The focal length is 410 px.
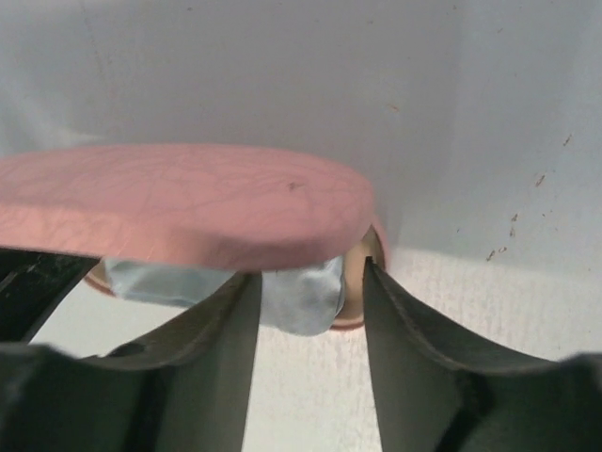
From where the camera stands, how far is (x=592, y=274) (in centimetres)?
13.8

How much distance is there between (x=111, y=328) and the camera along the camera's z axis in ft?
0.770

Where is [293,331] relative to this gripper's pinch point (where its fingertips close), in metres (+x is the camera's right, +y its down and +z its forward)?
(-0.007, 0.029, 0.025)

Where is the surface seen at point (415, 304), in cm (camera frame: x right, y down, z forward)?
(2.9, 2.0, 10.1)

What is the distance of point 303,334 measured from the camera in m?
0.173

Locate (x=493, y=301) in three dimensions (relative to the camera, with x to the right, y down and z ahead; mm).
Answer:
(74, 29, 153)

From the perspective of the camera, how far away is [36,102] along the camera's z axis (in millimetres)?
206

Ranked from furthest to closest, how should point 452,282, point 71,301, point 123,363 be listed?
point 71,301 → point 452,282 → point 123,363

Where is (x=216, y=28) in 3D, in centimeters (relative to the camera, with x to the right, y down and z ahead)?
(-3.3, -7.8, 16.1)

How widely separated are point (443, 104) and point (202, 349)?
0.114 metres

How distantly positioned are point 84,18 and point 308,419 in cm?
21.5

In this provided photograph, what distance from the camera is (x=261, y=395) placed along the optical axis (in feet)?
0.687

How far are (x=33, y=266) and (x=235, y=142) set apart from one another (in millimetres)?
108

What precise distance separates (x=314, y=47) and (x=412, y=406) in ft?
0.411

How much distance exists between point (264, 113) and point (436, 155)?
7.0 centimetres

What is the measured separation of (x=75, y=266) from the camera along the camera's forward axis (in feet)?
0.657

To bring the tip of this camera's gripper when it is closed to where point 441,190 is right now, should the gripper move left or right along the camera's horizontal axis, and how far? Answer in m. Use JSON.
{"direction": "right", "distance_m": 0.048}

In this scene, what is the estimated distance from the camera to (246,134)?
0.170 m

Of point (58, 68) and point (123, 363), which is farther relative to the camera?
point (58, 68)

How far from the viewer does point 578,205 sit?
0.134 meters

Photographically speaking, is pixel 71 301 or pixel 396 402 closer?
pixel 396 402

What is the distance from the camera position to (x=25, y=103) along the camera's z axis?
0.208 m

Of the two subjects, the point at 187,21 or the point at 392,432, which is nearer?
the point at 392,432

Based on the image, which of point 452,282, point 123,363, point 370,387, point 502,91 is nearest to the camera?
point 123,363

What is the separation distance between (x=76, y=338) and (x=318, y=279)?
0.174 meters

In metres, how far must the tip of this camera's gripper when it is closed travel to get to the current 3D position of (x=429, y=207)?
0.051

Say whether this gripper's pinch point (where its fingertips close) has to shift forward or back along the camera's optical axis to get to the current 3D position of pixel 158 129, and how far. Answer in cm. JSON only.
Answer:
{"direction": "forward", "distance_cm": 3.5}
